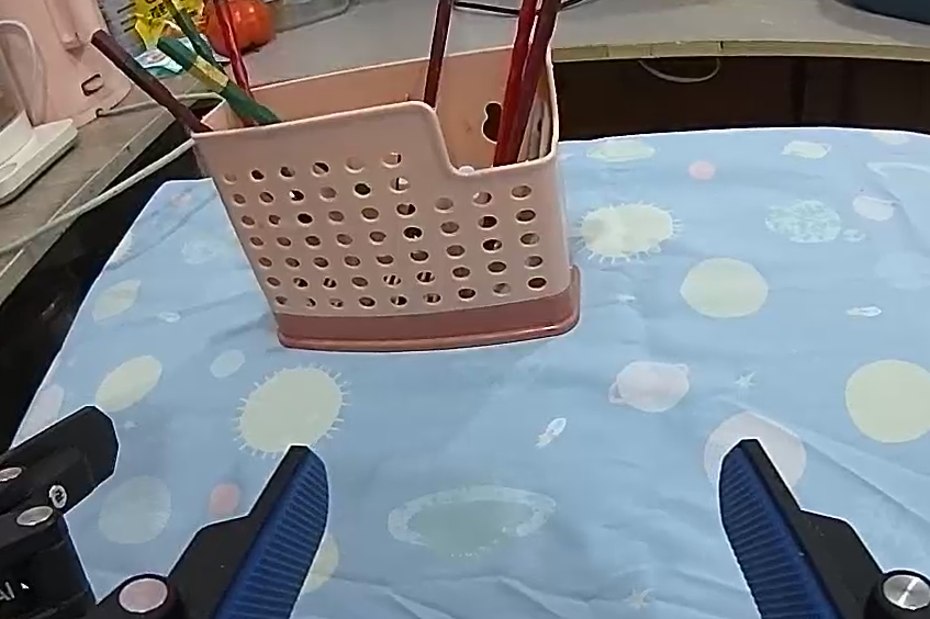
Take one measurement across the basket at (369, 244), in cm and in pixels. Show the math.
Actual size ≈ 15.9 cm
Edge pixels: (368, 67), (405, 349)
Size in pixels = √((405 − 368)² + (349 − 67)²) = 284 px
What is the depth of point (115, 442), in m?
0.155
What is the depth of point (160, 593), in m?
0.067
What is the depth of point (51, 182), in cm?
53.4
